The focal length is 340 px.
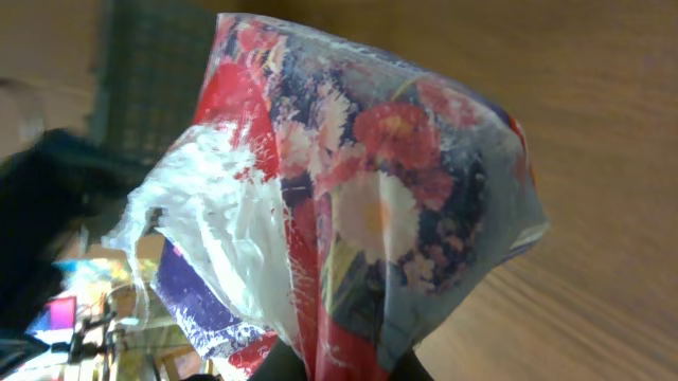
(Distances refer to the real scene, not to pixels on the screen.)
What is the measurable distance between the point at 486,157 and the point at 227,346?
99mm

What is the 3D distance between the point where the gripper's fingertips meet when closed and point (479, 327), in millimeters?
268

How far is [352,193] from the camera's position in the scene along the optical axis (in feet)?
0.241

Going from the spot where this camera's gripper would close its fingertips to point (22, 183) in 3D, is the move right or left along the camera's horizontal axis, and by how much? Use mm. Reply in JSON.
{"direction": "left", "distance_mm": 191}

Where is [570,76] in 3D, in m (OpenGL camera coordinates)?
(0.185, 0.089, -0.269)

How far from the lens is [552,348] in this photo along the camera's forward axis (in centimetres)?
26.4

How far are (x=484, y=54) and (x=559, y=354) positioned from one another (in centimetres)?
26.6

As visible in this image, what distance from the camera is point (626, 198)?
0.775ft

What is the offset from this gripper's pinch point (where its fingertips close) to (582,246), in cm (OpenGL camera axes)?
(18.4, -0.7, -16.0)

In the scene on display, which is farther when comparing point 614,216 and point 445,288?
point 614,216

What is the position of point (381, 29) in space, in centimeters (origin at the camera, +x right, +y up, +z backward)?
(5.9, 20.7, -44.2)

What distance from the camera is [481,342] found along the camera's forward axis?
0.308 metres

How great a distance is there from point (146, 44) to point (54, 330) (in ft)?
7.639

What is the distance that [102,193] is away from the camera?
23.8 centimetres

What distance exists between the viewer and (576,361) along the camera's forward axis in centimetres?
25.1

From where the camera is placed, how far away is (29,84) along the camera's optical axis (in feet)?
2.275

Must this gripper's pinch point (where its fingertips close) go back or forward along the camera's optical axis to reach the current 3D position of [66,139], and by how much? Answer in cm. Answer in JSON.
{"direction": "forward", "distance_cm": 12.6}

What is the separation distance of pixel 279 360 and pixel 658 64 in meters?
0.304

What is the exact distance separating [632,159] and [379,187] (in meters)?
0.255

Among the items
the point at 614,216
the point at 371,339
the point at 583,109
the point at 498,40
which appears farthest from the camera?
the point at 498,40

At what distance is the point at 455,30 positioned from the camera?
0.355 meters

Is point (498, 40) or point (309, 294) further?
point (498, 40)

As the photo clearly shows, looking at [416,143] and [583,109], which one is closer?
[416,143]

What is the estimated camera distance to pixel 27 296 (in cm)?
20.8

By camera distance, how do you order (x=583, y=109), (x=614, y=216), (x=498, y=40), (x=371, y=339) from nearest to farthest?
(x=371, y=339) < (x=614, y=216) < (x=583, y=109) < (x=498, y=40)

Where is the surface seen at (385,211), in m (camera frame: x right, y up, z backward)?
(0.010, -0.004, -0.072)

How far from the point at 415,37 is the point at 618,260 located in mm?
295
